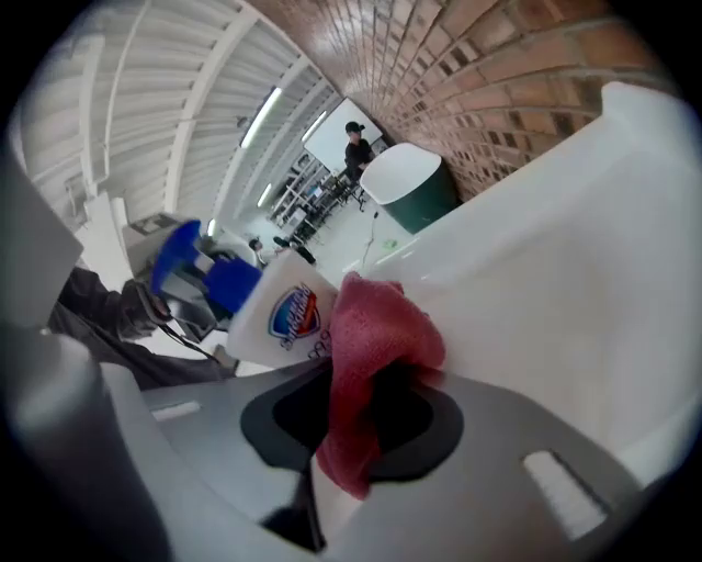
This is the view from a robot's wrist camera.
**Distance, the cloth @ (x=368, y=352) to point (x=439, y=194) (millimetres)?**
1219 mm.

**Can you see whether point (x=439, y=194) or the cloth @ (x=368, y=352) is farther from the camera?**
Point (x=439, y=194).

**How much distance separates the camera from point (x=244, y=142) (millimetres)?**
2051 mm.

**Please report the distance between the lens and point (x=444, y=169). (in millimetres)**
909 mm.

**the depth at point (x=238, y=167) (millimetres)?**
3022 mm.

